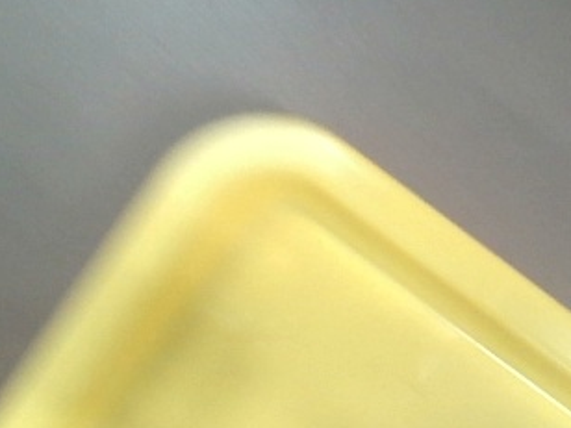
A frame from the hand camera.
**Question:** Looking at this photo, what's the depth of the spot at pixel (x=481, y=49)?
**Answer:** It's roughly 22.4 cm from the lens.

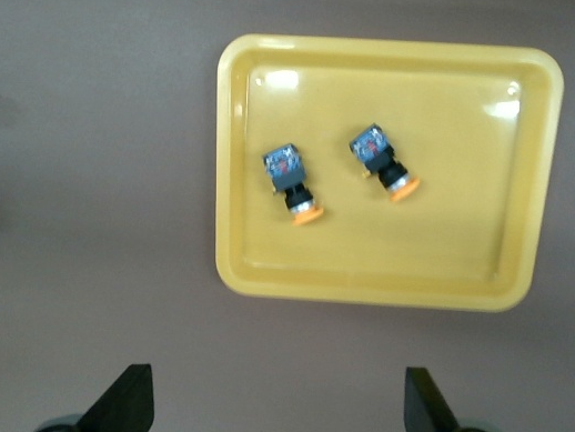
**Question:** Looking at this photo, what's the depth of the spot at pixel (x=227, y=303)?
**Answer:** It's roughly 50.1 cm from the lens.

